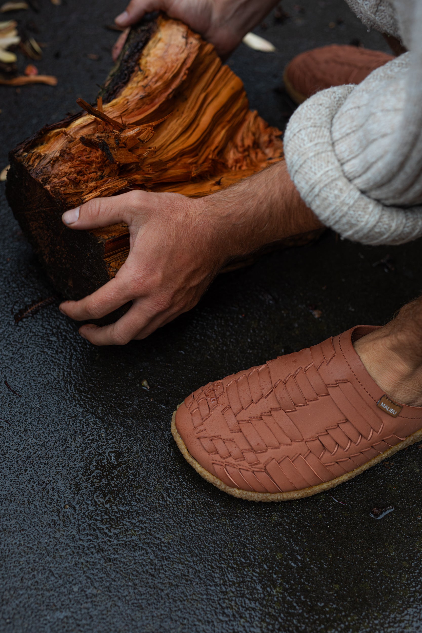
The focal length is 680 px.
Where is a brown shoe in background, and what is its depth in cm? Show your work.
Position in the image: (330, 69)
Edges: (284, 81), (392, 55)
Span in the image = √((392 - 284)² + (81 - 55)²) = 111 px
Actual span ≈ 12.6 cm
Distance = focal length · actual span / span in the image = 680 · 12.6 / 111 = 77.2 cm
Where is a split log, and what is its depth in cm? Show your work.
Position in the image: (135, 149)
Edges: (32, 242), (226, 67)
Span in the image = √((226 - 32)² + (242 - 67)²) = 261 px
Actual span ≈ 22.7 cm
Distance = focal length · actual span / span in the image = 680 · 22.7 / 261 = 59.1 cm
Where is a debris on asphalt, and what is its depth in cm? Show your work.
Position in the image: (33, 308)
Edges: (14, 318), (56, 296)
Span in the image = √((56 - 14)² + (318 - 296)²) = 47 px
Actual span ≈ 4.3 cm
Distance = focal length · actual span / span in the image = 680 · 4.3 / 47 = 62.2 cm
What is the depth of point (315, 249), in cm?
69.0
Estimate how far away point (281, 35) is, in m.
0.927
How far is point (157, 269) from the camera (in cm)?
51.6
